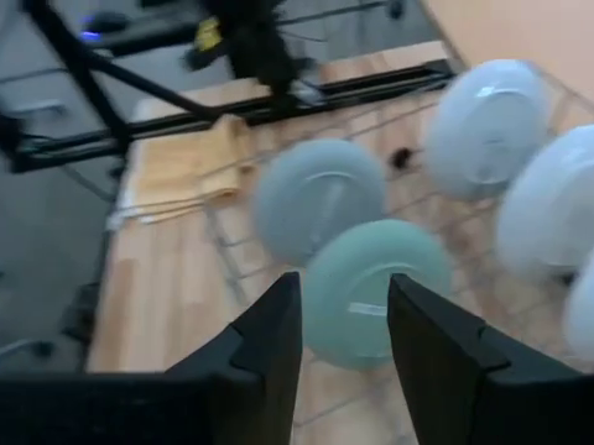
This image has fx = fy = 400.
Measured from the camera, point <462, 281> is 23.7 inches away.
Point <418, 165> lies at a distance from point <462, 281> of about 10.0 inches.
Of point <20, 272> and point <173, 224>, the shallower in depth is point <173, 224>.
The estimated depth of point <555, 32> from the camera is 36.9 inches.
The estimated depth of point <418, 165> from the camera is 29.8 inches.
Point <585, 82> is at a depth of 32.2 inches.
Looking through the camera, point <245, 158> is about 32.1 inches away.
